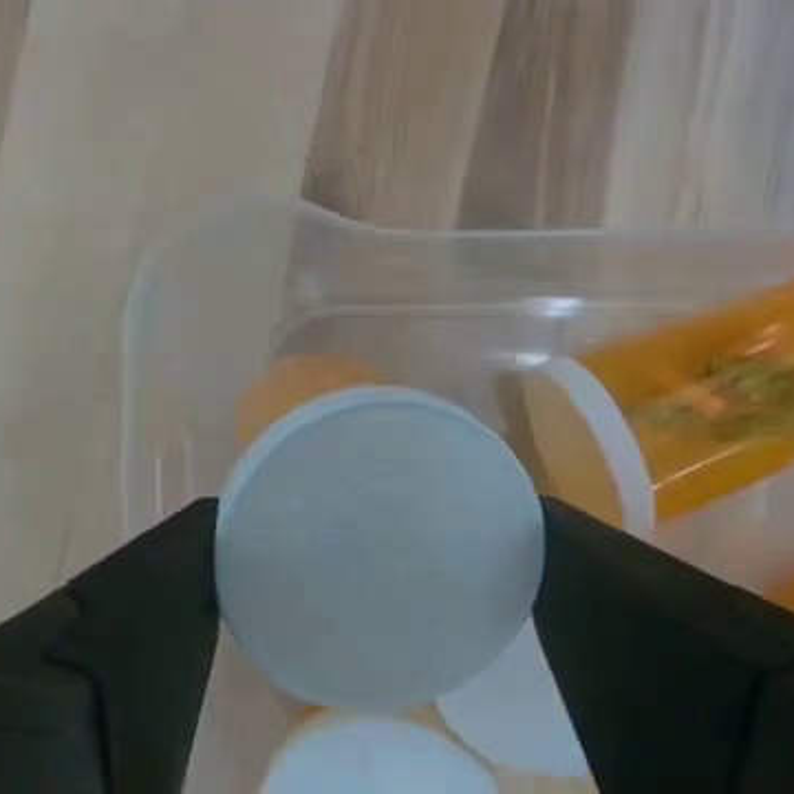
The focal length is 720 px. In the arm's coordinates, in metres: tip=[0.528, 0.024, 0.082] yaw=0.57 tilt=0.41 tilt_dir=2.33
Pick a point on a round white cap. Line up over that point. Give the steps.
Round white cap: at (380, 519)
Going straight down, the gripper lands at: (375, 521)
Error right in the image ≈ 0.001 m
Error up in the image ≈ 0.001 m
Image right, in the arm's axes = (cos(yaw), sin(yaw)) = (cos(0.57), sin(0.57)) = (0.842, 0.540)
Image up, in the arm's axes = (-sin(yaw), cos(yaw)) = (-0.540, 0.842)
Move = error right · image right + error up · image up = 0.001 · (0.842, 0.540) + 0.001 · (-0.540, 0.842) = (0.000, 0.001) m
New position = tip + move = (0.528, 0.024) + (0.000, 0.001) = (0.528, 0.025) m
Distance to move = √(0.000² + 0.001²) = 0.001 m
Lined up before moving (within 0.02 m)? 0.001 < 0.02, so yes
